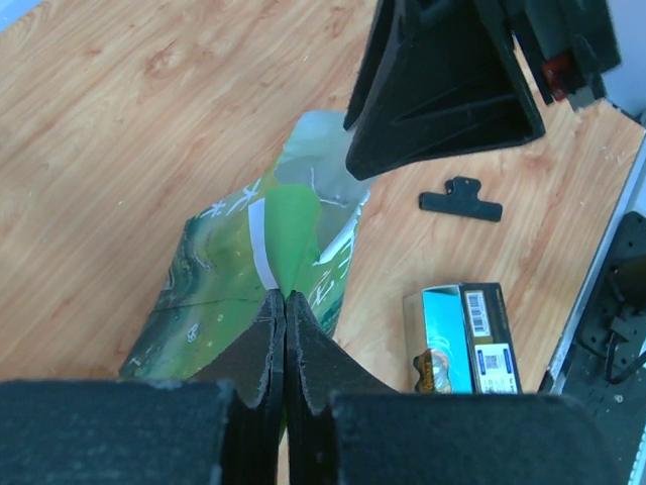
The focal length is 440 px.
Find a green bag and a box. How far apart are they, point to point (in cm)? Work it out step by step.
Green bag: at (271, 239), depth ≈ 15.0 cm
Box: at (461, 359), depth ≈ 40.8 cm
Offset in the image plane ≈ 20.0 cm
Depth offset = 40.8 − 15.0 = 25.8 cm
Total distance = √(offset in the image plane² + depth offset²) = √(20.0² + 25.8²) = 32.6 cm
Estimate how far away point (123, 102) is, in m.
0.479
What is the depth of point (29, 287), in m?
0.406
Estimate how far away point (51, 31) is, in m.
0.489
